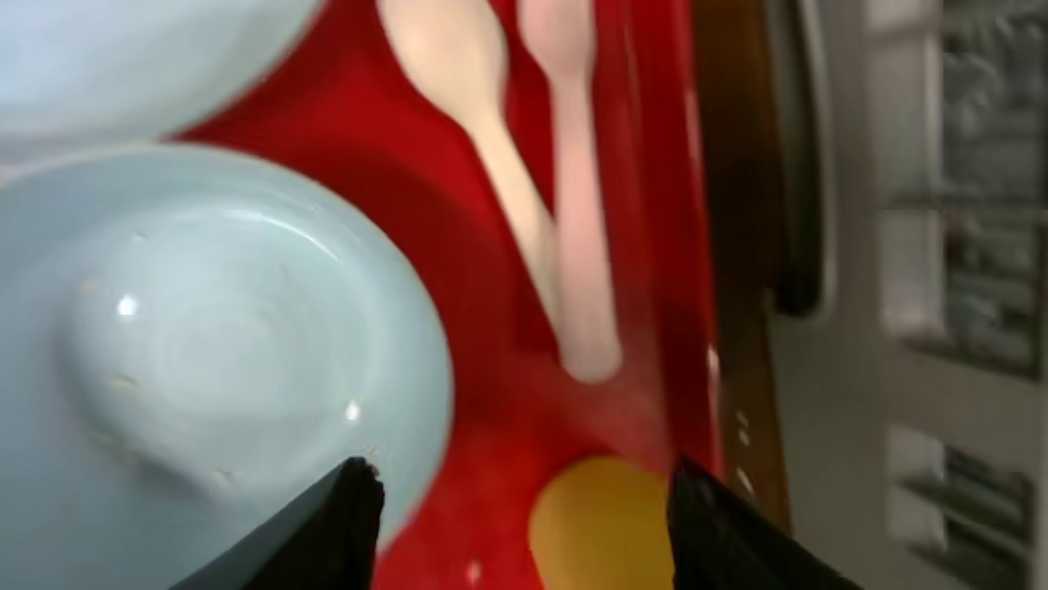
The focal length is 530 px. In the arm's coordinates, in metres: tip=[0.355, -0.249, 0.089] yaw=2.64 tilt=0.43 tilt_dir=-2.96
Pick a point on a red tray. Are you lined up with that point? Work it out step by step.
Red tray: at (336, 120)
Going straight down, the gripper lands at: (430, 344)
Error right in the image ≈ -0.026 m
Error up in the image ≈ 0.072 m
Image right, in the arm's axes = (cos(yaw), sin(yaw)) = (cos(2.64), sin(2.64)) = (-0.877, 0.481)
Image up, in the arm's axes = (-sin(yaw), cos(yaw)) = (-0.481, -0.877)
Move = error right × image right + error up × image up = -0.026 × (-0.877, 0.481) + 0.072 × (-0.481, -0.877) = (-0.012, -0.076) m
New position = tip + move = (0.355, -0.249) + (-0.012, -0.076) = (0.343, -0.325) m
Length of the move = √((-0.012)² + (-0.076)²) = 0.077 m
Lined up (within 0.02 m)? 0.077 ≥ 0.02, so no
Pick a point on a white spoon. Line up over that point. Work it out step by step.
White spoon: at (559, 35)
Going straight down, the gripper lands at: (430, 344)
Error right in the image ≈ 0.042 m
Error up in the image ≈ 0.100 m
Image right, in the arm's axes = (cos(yaw), sin(yaw)) = (cos(2.64), sin(2.64)) = (-0.877, 0.481)
Image up, in the arm's axes = (-sin(yaw), cos(yaw)) = (-0.481, -0.877)
Move = error right × image right + error up × image up = 0.042 × (-0.877, 0.481) + 0.100 × (-0.481, -0.877) = (-0.085, -0.067) m
New position = tip + move = (0.355, -0.249) + (-0.085, -0.067) = (0.270, -0.316) m
Length of the move = √((-0.085)² + (-0.067)²) = 0.108 m
Lined up to begin with (within 0.02 m)? 0.108 ≥ 0.02, so no
